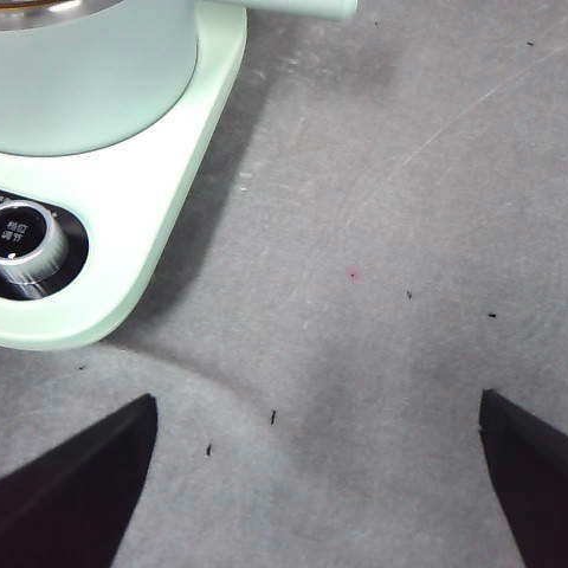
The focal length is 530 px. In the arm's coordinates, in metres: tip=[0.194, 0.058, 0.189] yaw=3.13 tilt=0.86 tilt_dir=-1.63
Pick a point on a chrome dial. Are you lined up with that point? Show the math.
Chrome dial: at (20, 243)
Where the gripper would land if lowered straight down: (295, 494)
Error right in the picture ~ -0.124 m
Error up in the picture ~ 0.092 m
Picture right, in the arm's axes = (cos(yaw), sin(yaw)) = (cos(3.13), sin(3.13)) = (-1.000, 0.012)
Picture up, in the arm's axes = (-sin(yaw), cos(yaw)) = (-0.012, -1.000)
Move = error right * picture right + error up * picture up = -0.124 * (-1.000, 0.012) + 0.092 * (-0.012, -1.000) = (0.123, -0.093) m
New position = tip + move = (0.194, 0.058) + (0.123, -0.093) = (0.317, -0.035) m
Length of the move = sqrt(0.123**2 + (-0.093)**2) = 0.154 m
Lined up (within 0.02 m)? 0.154 >= 0.02, so no
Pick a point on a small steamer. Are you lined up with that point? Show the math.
Small steamer: at (58, 77)
Where the gripper would land if lowered straight down: (295, 494)
Error right in the picture ~ -0.110 m
Error up in the picture ~ 0.154 m
Picture right, in the arm's axes = (cos(yaw), sin(yaw)) = (cos(3.13), sin(3.13)) = (-1.000, 0.012)
Picture up, in the arm's axes = (-sin(yaw), cos(yaw)) = (-0.012, -1.000)
Move = error right * picture right + error up * picture up = -0.110 * (-1.000, 0.012) + 0.154 * (-0.012, -1.000) = (0.108, -0.155) m
New position = tip + move = (0.194, 0.058) + (0.108, -0.155) = (0.302, -0.097) m
Length of the move = sqrt(0.108**2 + (-0.155)**2) = 0.189 m
Lined up (within 0.02 m)? 0.189 >= 0.02, so no
